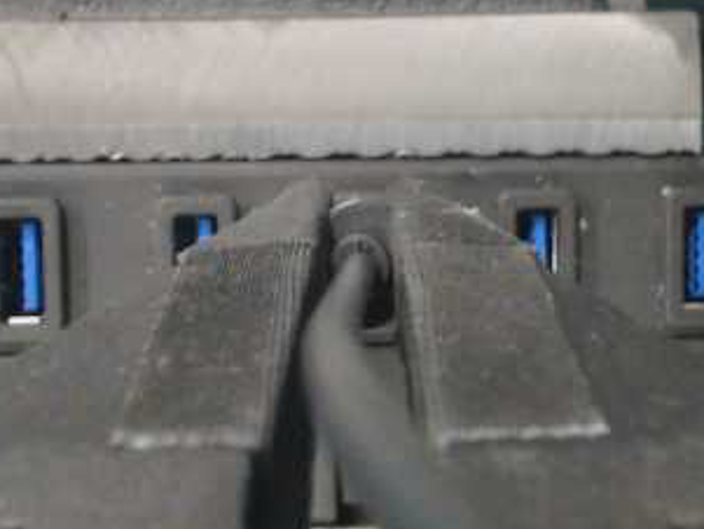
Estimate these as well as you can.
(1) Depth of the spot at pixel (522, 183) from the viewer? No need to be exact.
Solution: Looks like 188 millimeters.
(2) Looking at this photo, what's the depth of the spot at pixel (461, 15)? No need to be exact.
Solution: About 184 millimeters from the camera.
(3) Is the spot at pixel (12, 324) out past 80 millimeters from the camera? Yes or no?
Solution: yes
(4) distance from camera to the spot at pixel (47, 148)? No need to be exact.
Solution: Its depth is about 182 millimeters.
